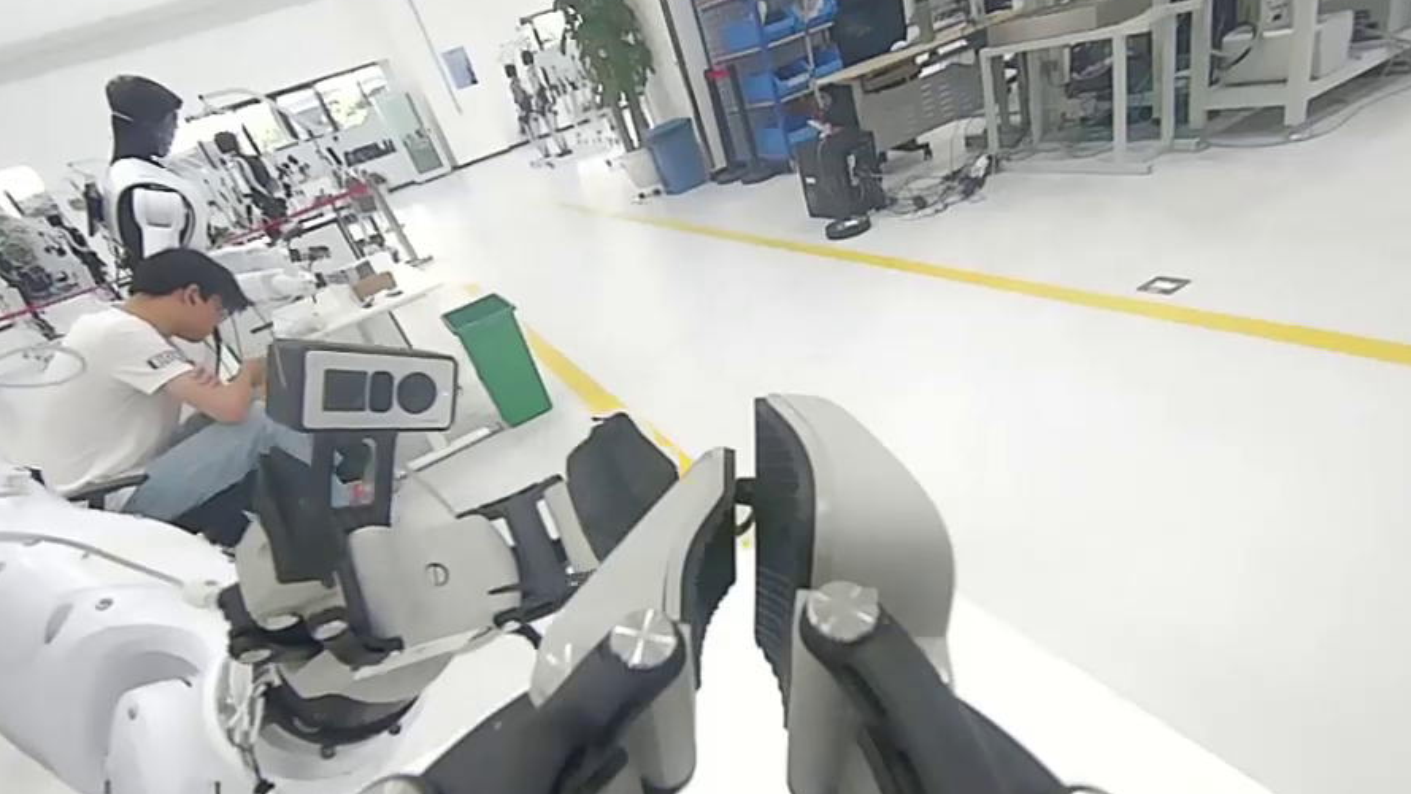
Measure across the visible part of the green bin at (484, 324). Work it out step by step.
True span ≈ 51.5 cm
Opposite edges: (470, 301), (539, 414)
Span in pixels = √((539 − 470)² + (414 − 301)²) = 132 px
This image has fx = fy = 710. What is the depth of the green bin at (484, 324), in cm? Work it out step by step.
Distance from the camera = focal length × true span / span in pixels = 710 × 51.5 / 132 = 277.0 cm
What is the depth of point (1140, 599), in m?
1.380
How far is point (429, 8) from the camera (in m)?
6.494
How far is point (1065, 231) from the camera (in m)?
2.992
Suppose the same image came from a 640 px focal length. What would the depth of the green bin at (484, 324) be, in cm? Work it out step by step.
Distance from the camera = focal length × true span / span in pixels = 640 × 51.5 / 132 = 249.7 cm
